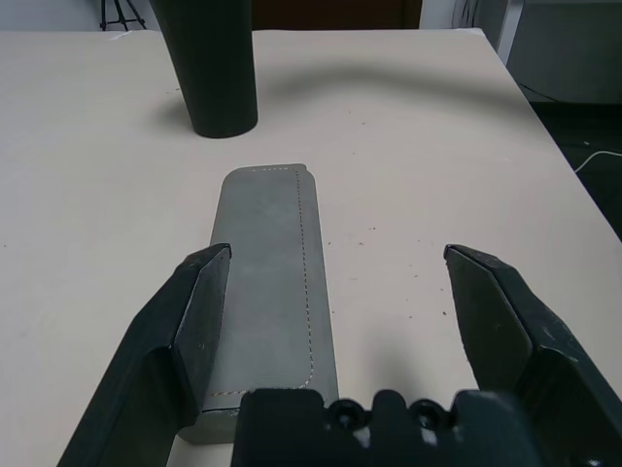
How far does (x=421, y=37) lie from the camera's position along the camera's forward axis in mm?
547

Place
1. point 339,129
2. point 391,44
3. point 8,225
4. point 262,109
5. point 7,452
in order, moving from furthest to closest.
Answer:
point 391,44
point 262,109
point 339,129
point 8,225
point 7,452

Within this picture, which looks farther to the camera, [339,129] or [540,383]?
[339,129]

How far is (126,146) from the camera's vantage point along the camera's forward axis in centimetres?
32.4

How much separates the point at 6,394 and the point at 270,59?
17.88 inches

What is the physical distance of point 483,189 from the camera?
0.253 meters

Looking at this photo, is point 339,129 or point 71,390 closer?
point 71,390

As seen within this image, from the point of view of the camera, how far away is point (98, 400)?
66mm

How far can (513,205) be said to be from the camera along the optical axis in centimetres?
23.9

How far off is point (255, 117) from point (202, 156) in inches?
2.60

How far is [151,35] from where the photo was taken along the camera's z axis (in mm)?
633

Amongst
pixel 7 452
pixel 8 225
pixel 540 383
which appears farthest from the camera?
pixel 8 225

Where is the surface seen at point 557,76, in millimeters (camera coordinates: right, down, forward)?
(1110, -711, 1723)

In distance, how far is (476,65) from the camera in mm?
446

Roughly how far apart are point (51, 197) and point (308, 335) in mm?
231

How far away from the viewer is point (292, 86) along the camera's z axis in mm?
418

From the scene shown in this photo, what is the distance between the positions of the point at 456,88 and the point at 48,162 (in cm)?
38.4

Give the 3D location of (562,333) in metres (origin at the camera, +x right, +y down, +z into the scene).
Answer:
(0.051, 0.020, 0.077)

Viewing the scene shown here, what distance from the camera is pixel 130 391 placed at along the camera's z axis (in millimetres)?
67

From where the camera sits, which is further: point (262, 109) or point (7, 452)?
point (262, 109)

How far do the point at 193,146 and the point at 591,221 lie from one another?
287 mm

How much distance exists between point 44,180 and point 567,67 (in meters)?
2.063

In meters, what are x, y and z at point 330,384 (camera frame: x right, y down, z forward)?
(0.007, 0.052, 0.132)
